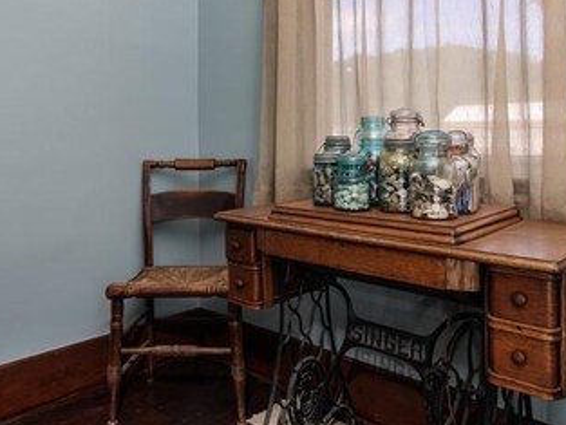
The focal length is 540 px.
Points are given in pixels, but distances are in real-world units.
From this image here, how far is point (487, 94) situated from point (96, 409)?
1669mm

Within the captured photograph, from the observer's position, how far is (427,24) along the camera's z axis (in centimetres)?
157

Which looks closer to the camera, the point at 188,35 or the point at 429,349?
the point at 429,349

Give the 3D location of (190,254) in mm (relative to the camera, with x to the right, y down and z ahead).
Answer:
(-418, 176, 2437)

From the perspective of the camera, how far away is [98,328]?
2154 mm

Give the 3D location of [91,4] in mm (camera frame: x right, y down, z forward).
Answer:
(-750, -812, 1984)

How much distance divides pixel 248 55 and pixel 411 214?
1182mm

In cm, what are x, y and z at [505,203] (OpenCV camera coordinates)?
(57, -3, 147)

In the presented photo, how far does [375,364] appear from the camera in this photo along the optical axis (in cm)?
188

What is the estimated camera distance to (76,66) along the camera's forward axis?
197cm

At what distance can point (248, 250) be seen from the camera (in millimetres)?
1525

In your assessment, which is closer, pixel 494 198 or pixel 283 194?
pixel 494 198

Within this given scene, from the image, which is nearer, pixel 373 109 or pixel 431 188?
pixel 431 188

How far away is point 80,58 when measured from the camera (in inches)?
77.8

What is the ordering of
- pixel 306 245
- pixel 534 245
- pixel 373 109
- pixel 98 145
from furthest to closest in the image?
pixel 98 145
pixel 373 109
pixel 306 245
pixel 534 245

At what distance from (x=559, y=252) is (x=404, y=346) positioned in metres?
0.62

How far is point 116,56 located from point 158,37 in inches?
9.2

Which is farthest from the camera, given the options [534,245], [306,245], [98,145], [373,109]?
[98,145]

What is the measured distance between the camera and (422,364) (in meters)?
1.50

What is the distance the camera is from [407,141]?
4.37 ft

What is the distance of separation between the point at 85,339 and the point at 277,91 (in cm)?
120

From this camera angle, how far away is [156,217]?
2.23 meters

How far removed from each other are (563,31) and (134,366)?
1875mm
